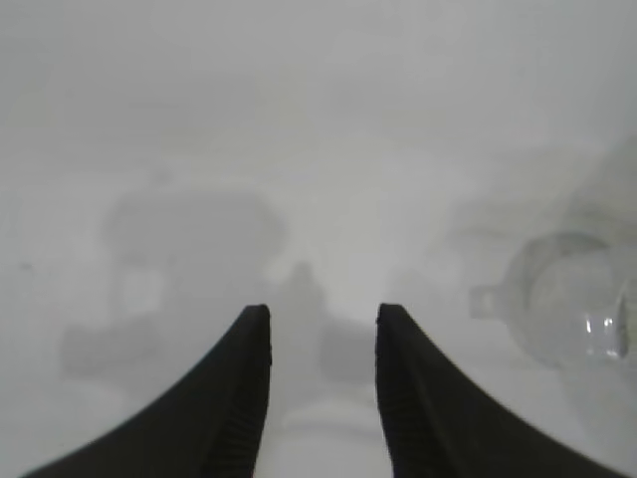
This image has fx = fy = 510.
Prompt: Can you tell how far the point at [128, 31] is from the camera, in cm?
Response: About 27.5 cm.

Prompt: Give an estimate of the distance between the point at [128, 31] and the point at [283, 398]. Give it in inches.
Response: Somewhere around 8.2 in.

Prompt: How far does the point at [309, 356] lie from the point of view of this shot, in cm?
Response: Maybe 26.1 cm.

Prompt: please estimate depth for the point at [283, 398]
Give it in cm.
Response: 25.5 cm from the camera.

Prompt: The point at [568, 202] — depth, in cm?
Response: Close to 27.5 cm.

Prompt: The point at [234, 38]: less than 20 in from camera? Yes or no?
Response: yes

